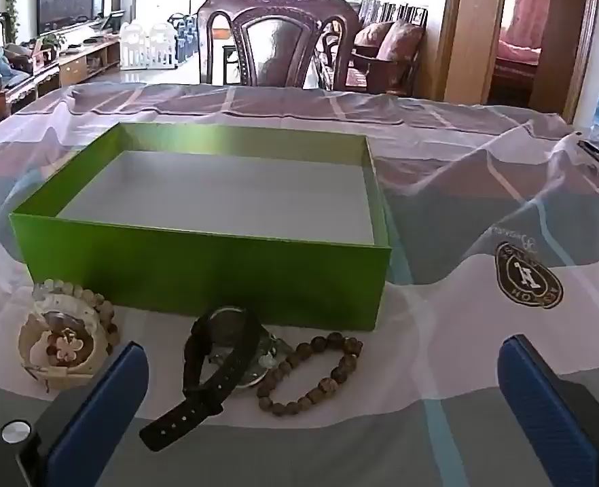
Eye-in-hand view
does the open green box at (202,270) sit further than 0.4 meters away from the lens No.
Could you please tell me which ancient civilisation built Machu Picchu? The Inca
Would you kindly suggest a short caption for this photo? Green box, watch and beads on a table
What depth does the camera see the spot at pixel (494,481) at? 0.192 meters.
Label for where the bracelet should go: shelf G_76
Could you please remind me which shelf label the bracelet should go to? G_76
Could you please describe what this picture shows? An open green box sits on a plaid tablecloth with a black-strapped watch and a beaded bracelet in front of it, and wooden furniture in the room behind.
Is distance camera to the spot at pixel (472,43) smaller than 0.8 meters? No.
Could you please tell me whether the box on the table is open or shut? Open, with no lid on
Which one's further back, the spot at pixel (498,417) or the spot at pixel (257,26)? The spot at pixel (257,26).
